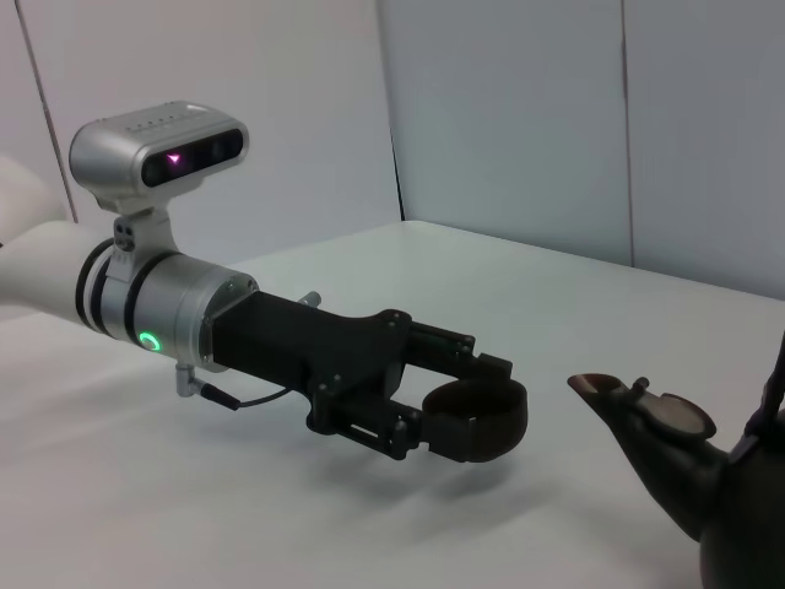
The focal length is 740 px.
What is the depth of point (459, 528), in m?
0.350
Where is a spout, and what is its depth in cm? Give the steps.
Location: (660, 432)
Edges: (631, 461), (701, 410)
Size in pixels = sqrt((701 - 631)^2 + (461 - 410)^2) = 87 px
Real size: about 2.9 cm
Depth = focal length * real size / size in pixels = 740 * 2.9 / 87 = 24.7 cm
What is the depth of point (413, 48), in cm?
88.3
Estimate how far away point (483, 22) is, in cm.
77.1
